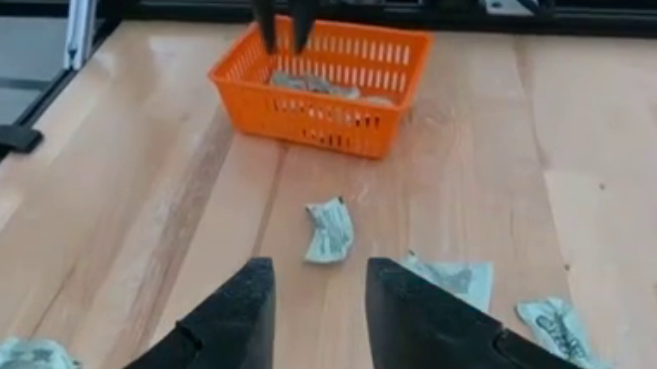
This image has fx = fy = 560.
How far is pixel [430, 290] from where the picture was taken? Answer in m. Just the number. 0.09
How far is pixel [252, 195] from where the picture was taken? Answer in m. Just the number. 0.40
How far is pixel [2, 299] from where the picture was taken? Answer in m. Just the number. 0.33
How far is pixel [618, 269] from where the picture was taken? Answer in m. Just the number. 0.35
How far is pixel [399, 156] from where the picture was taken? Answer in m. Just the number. 0.43
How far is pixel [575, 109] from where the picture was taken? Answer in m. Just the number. 0.48
